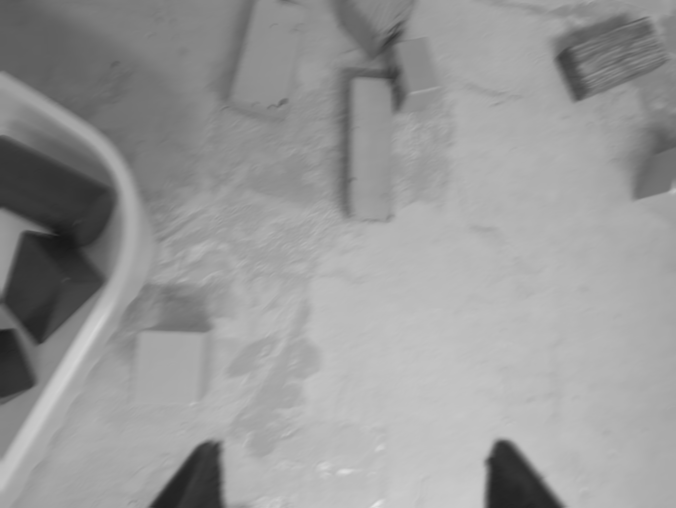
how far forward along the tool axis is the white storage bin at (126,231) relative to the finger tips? Around 0.100 meters
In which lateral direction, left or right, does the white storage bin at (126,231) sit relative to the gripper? Left
